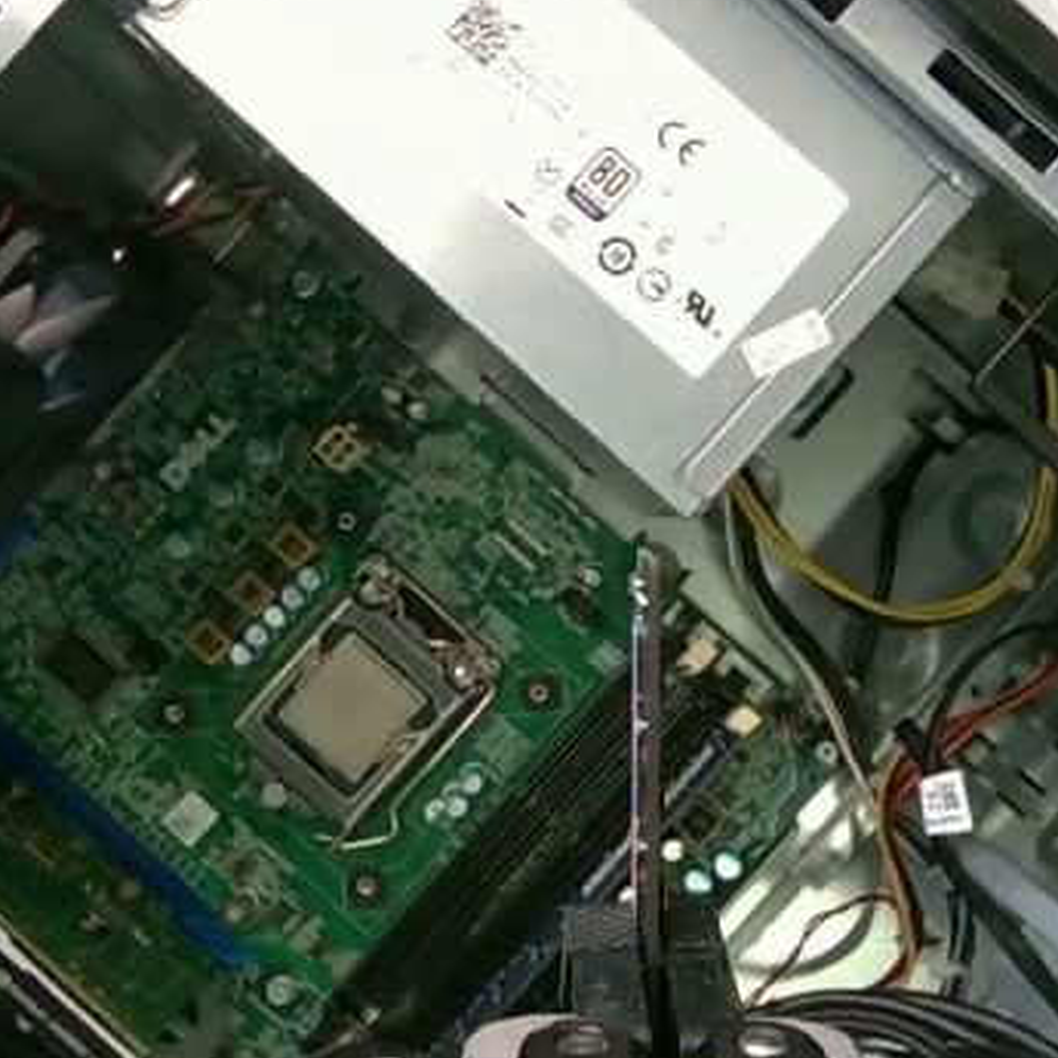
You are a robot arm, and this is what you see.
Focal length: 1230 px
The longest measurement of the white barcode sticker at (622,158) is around 8 centimeters.
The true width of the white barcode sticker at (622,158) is 4 centimeters.
